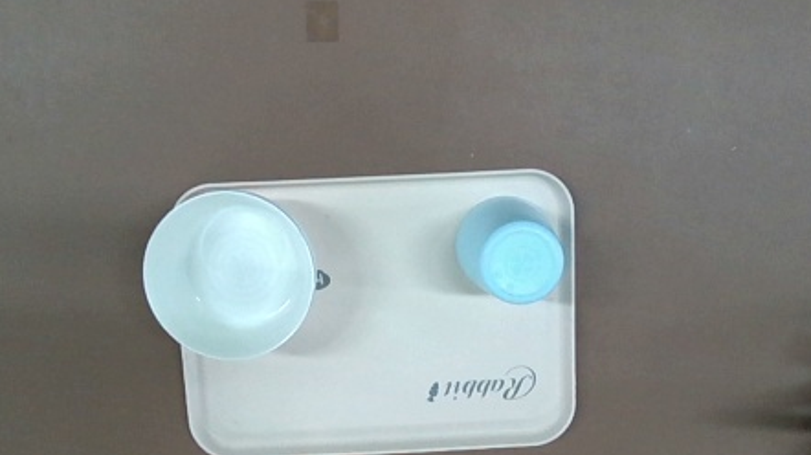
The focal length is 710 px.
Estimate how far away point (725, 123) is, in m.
0.539
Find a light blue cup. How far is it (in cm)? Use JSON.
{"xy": [509, 246], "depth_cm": 45.0}
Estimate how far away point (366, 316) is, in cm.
55.9
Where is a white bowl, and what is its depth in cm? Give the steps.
Position in the image: (226, 257)
Endpoints: (144, 275), (314, 275)
Span in the image = 314 − 144 = 170 px
Actual span ≈ 11.9 cm
Distance = focal length × actual span ÷ span in the image = 710 × 11.9 ÷ 170 = 49.7 cm
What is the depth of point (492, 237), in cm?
45.1
